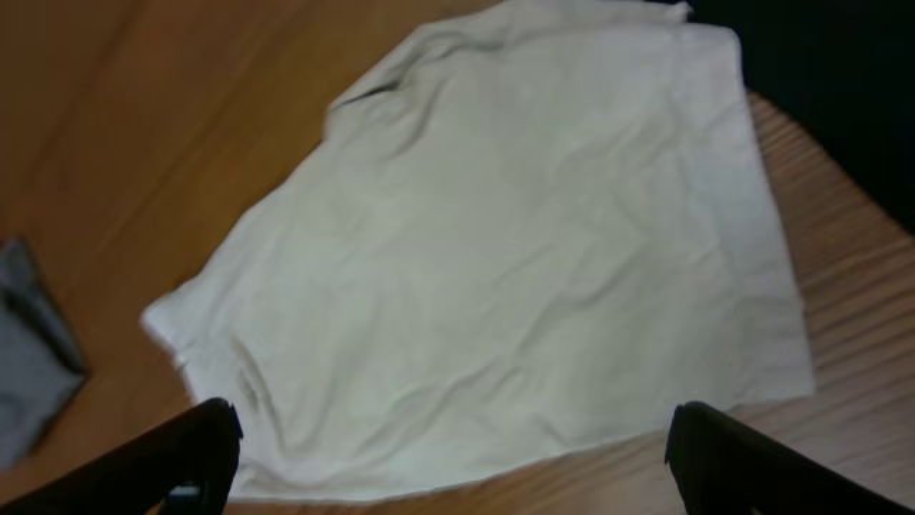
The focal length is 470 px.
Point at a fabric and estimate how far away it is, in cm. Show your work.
Pixel: (503, 279)
Opposite edges: (403, 44), (515, 467)
Apparent size = √((515 - 403)² + (467 - 44)²) = 438 px
Physical size ≈ 34.0 cm
Distance = focal length × physical size / apparent size = 470 × 34.0 / 438 = 36.5 cm
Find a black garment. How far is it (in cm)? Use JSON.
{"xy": [827, 47], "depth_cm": 24.9}
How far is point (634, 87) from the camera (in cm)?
29.4
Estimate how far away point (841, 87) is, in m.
0.248
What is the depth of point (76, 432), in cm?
64.0
